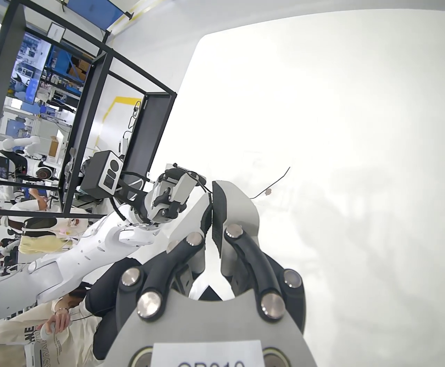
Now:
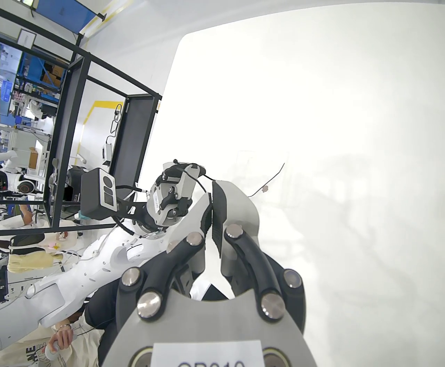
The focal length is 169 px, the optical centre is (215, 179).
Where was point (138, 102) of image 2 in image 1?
[156, 99]
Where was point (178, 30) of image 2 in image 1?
[200, 31]
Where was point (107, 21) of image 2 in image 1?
[134, 20]
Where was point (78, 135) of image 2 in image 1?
[97, 127]
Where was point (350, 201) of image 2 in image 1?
[354, 212]
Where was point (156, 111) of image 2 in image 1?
[171, 109]
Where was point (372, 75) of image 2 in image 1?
[387, 82]
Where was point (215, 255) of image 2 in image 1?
[215, 255]
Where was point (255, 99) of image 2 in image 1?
[265, 101]
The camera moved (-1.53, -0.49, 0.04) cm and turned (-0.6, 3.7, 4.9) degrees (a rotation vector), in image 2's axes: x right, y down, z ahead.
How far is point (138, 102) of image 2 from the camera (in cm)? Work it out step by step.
In image 1: (156, 99)
Lens distortion: small
With the camera's turn undone = (156, 99) rotated by (0.6, -3.7, -4.9) degrees = (136, 101)
Parallax in x = 136 - 138 = -2 px, too small to triangulate
Estimated depth: about 107.0 cm
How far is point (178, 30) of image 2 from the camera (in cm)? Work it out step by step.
In image 1: (200, 31)
Lens distortion: too large to triangulate
Estimated depth: about 170.1 cm
